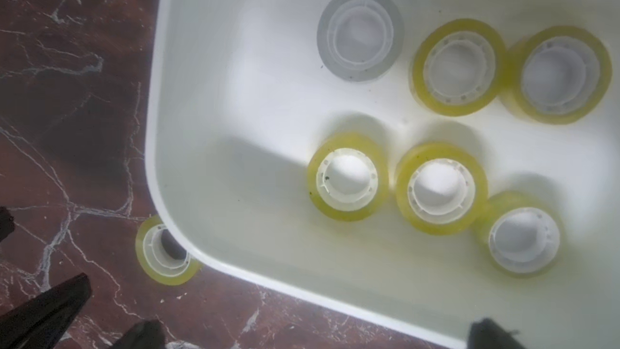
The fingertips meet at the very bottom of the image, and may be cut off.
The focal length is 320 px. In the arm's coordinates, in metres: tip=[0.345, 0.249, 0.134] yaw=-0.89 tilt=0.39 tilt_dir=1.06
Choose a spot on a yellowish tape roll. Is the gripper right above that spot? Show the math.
Yellowish tape roll: pixel (441, 185)
Spot straight below the gripper: (340, 223)
Gap right in the picture ≈ 0.059 m
Gap up in the picture ≈ 0.020 m
Picture right, in the arm's axes = (cos(yaw), sin(yaw)) = (cos(-0.89), sin(-0.89)) = (0.629, -0.777)
Picture up, in the arm's axes = (-sin(yaw), cos(yaw)) = (0.777, 0.629)
Move = gap right × picture right + gap up × picture up = 0.059 × (0.629, -0.777) + 0.020 × (0.777, 0.629) = (0.053, -0.033) m
Target = tip + move = (0.345, 0.249) + (0.053, -0.033) = (0.398, 0.216) m
Length of the move = √(0.053² + (-0.033)²) = 0.062 m
Lined up (within 0.02 m)? 0.062 ≥ 0.02, so no
